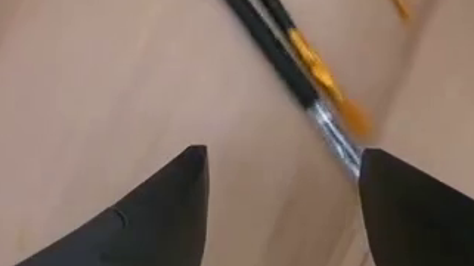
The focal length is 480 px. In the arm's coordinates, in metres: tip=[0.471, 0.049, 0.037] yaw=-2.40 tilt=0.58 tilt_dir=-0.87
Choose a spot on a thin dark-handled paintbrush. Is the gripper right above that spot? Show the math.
Thin dark-handled paintbrush: at (347, 151)
Spot straight below the gripper: (276, 208)
Offset right in the image ≈ 0.023 m
Offset up in the image ≈ 0.018 m
Image right, in the arm's axes = (cos(yaw), sin(yaw)) = (cos(-2.40), sin(-2.40)) = (-0.737, -0.675)
Image up, in the arm's axes = (-sin(yaw), cos(yaw)) = (0.675, -0.737)
Move = offset right * image right + offset up * image up = 0.023 * (-0.737, -0.675) + 0.018 * (0.675, -0.737) = (-0.005, -0.029) m
Target = tip + move = (0.471, 0.049) + (-0.005, -0.029) = (0.466, 0.020) m
Length of the move = sqrt((-0.005)^2 + (-0.029)^2) = 0.029 m
Lined up (within 0.02 m)? 0.029 >= 0.02, so no
